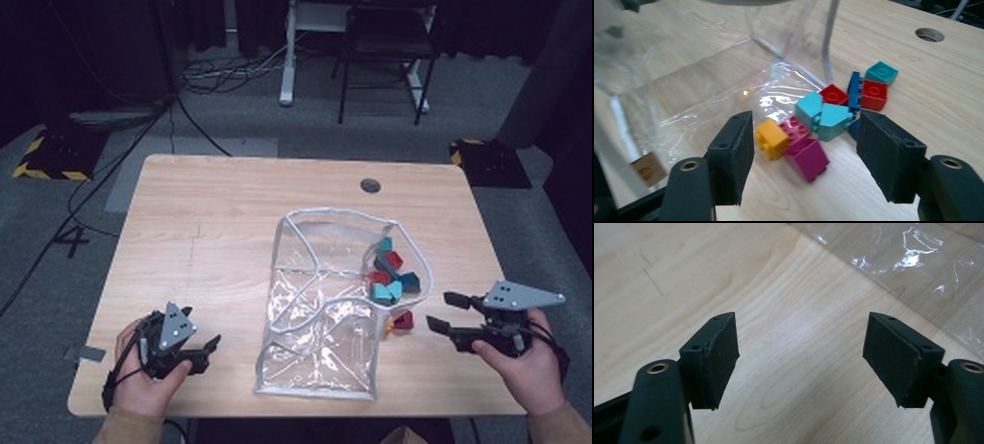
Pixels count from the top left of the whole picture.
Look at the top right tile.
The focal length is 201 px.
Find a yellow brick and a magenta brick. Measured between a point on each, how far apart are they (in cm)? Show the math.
Yellow brick: at (772, 137), depth ≈ 20.3 cm
Magenta brick: at (805, 156), depth ≈ 19.7 cm
Gap in the image plane ≈ 3.8 cm
Depth gap = 20.3 − 19.7 = 0.6 cm
Total distance = √(gap in the image plane² + depth gap²) = √(3.8² + 0.6²) = 3.8 cm
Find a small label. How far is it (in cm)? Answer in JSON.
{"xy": [648, 167], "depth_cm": 17.4}
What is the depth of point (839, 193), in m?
0.196
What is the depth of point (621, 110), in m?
0.272
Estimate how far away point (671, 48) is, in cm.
36.4
